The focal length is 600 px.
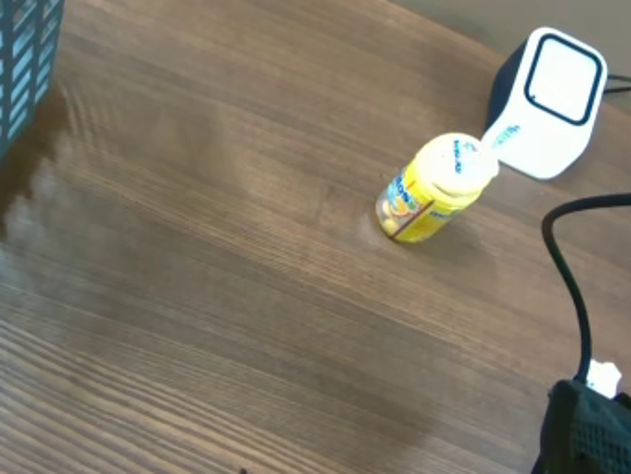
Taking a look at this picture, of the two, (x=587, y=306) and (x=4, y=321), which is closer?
(x=4, y=321)

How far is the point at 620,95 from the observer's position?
0.761 metres

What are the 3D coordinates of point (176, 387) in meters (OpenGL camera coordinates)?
(-0.098, -0.105, -0.416)

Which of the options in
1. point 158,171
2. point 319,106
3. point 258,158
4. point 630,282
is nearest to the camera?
point 158,171

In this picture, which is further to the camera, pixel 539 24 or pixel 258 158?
pixel 539 24

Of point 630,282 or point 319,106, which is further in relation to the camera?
point 630,282

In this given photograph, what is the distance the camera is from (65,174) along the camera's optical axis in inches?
17.91

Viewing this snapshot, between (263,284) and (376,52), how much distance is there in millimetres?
311

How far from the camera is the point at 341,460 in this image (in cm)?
43.8

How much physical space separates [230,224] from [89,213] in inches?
4.42

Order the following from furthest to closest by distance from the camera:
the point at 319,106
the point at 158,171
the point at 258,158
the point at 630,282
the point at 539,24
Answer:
the point at 539,24
the point at 630,282
the point at 319,106
the point at 258,158
the point at 158,171

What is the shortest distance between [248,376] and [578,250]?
364mm

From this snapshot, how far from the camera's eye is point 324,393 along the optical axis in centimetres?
45.6

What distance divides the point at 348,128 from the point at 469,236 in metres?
0.151

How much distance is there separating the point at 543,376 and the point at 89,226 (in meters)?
0.394

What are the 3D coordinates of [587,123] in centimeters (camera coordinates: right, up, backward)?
(26.1, 11.1, -60.7)

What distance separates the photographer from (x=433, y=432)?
0.475 m

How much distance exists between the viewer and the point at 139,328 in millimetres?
424

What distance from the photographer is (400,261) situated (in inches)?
21.06

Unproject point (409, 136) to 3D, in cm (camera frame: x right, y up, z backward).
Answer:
(9.2, 10.1, -60.9)

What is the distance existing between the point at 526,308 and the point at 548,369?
5.4 cm

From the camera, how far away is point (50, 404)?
0.380m

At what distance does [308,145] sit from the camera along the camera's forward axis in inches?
21.90
